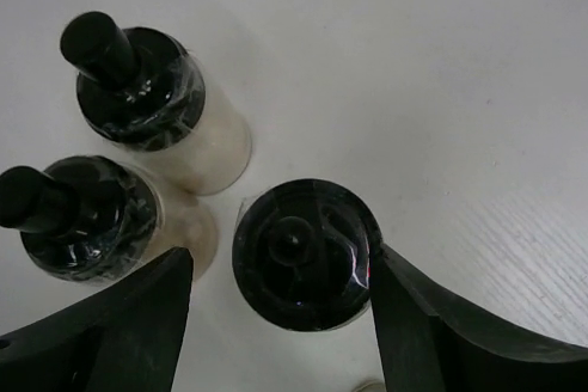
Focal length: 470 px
TCP approach offset of the black-lidded jar seen at (146,96):
8 cm
the black-lidded jar seen at (146,96) left or right of hand:
Left
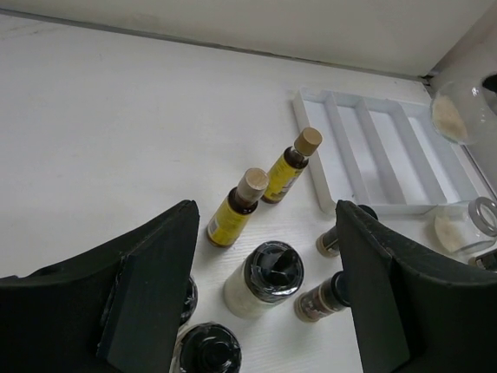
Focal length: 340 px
TCP approach offset of the yellow bottle seen at (232,216):
13 cm
the black-lidded jar seen at (326,299) left or right of hand:
Right
